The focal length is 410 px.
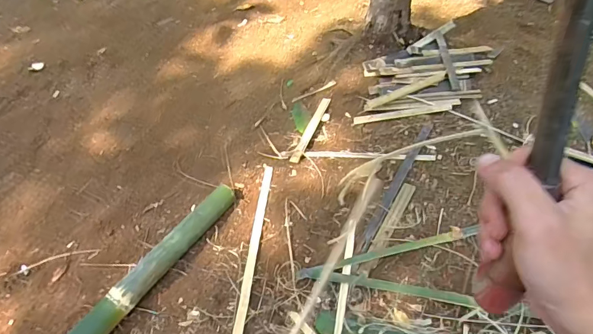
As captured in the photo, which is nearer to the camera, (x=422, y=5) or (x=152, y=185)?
(x=152, y=185)

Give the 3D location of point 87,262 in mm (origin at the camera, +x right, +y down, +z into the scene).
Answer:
(-472, 215, 934)

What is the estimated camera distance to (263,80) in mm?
1368

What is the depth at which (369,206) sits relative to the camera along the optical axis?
0.939 m

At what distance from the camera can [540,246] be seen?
0.239m

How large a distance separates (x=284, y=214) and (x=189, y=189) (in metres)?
0.273

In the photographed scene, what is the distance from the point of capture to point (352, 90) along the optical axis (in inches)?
46.87

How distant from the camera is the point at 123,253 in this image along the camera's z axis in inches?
37.48

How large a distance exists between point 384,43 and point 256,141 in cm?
49.5

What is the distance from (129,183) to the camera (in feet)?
3.653

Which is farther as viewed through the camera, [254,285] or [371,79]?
[371,79]

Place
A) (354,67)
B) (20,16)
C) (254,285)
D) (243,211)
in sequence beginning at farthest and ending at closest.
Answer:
1. (20,16)
2. (354,67)
3. (243,211)
4. (254,285)

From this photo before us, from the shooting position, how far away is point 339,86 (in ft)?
3.968

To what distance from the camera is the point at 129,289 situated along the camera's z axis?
31.79 inches

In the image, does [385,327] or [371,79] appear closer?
[385,327]

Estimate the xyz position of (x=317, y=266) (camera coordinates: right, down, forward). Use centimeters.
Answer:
(4.5, 21.1, 88.0)

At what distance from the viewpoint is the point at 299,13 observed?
1737 millimetres

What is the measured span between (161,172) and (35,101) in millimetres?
667

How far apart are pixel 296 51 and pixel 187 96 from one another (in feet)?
1.359

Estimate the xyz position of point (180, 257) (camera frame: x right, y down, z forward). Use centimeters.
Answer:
(-25.2, 19.8, 90.0)

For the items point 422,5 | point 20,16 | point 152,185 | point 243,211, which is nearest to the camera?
point 243,211

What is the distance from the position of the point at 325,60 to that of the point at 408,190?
1.880ft

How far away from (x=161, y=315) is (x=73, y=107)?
891 mm
